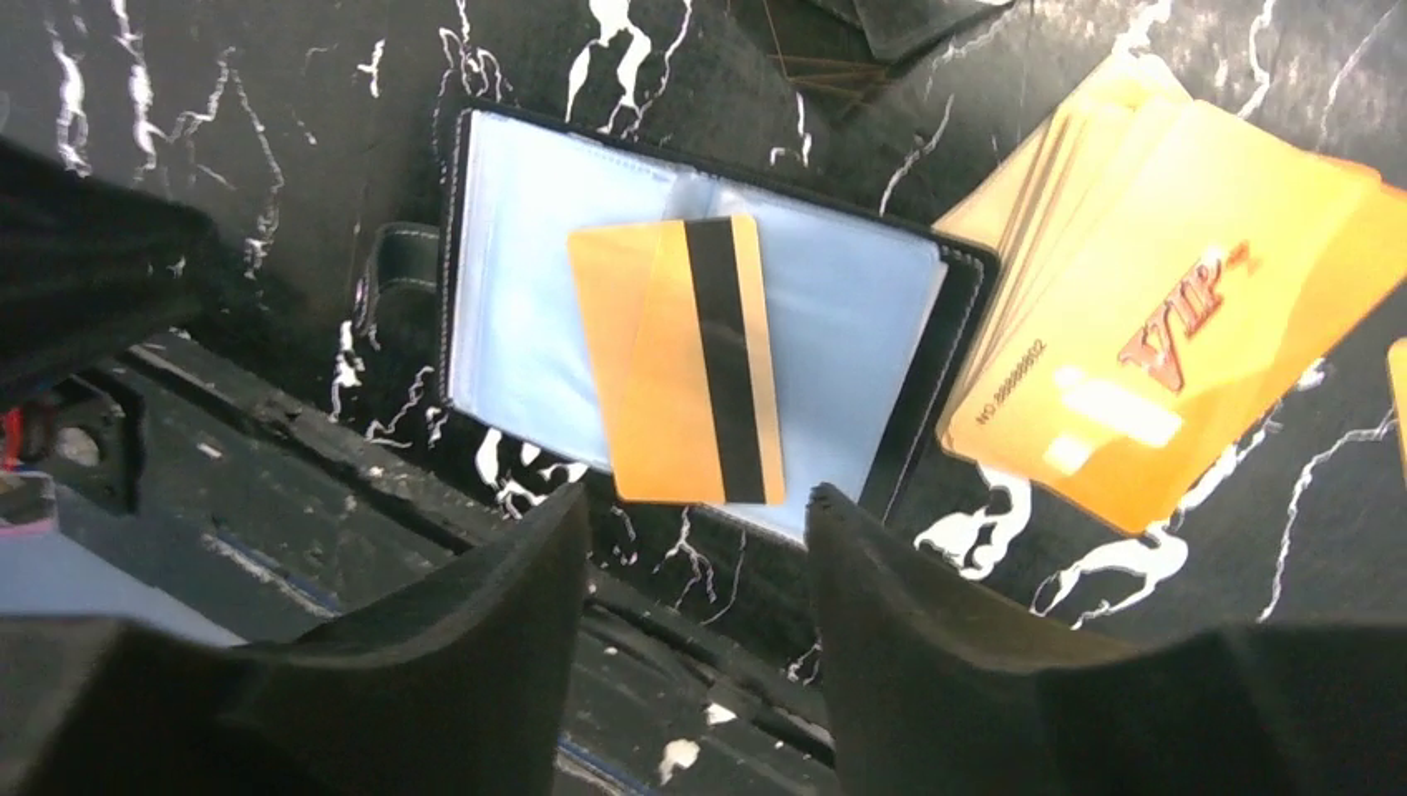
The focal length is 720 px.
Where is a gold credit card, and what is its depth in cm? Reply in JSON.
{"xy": [671, 272], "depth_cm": 19.5}
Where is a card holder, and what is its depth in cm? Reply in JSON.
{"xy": [871, 286], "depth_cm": 18.2}
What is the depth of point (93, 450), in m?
0.331
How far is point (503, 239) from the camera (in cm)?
20.9
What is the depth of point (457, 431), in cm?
25.8
